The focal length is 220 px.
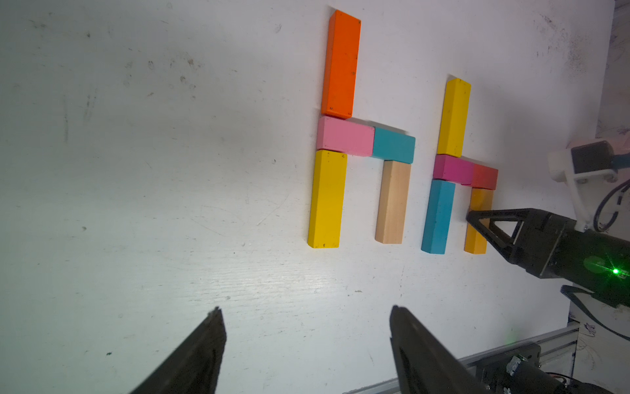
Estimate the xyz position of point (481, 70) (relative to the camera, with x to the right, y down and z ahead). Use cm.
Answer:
(23.9, -16.3, 31.0)

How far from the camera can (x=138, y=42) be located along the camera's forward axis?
0.158 meters

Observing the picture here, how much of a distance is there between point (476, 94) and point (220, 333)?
1.292 feet

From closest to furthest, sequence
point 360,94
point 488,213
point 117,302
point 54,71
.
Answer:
point 54,71
point 117,302
point 360,94
point 488,213

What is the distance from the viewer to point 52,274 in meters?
0.151

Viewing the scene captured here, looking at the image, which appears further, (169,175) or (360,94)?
(360,94)

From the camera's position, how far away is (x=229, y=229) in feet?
0.635

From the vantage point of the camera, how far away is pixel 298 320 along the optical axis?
0.749 feet

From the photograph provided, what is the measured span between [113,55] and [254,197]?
0.135 meters

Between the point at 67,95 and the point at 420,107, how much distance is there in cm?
32.3

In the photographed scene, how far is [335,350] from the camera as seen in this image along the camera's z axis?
250mm

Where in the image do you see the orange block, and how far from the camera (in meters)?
(342, 65), 0.209 meters

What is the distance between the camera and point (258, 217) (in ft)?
0.664

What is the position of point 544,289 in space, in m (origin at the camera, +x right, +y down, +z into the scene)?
(0.468, 0.180, 0.442)

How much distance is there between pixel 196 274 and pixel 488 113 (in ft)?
1.380

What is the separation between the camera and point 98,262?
16.0cm

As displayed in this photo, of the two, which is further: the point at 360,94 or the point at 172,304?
the point at 360,94

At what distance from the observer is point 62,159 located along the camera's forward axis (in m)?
0.148
